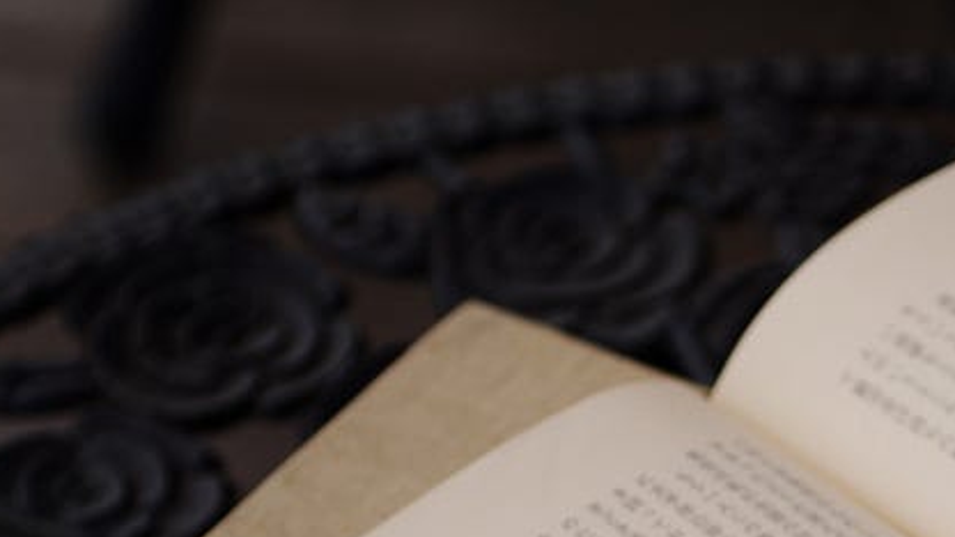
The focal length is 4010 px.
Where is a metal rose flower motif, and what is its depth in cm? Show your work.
Pixel: (216, 331)
Edge pixels: (76, 331), (354, 329)
Size in pixels = sqrt((354 - 76)^2 + (331 - 329)^2) = 278 px
Actual size ≈ 5.7 cm
Depth = focal length * actual size / size in pixels = 4010 * 5.7 / 278 = 82.2 cm
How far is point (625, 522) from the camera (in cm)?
67.7
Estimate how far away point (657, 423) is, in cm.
69.6
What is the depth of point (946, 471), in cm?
69.3
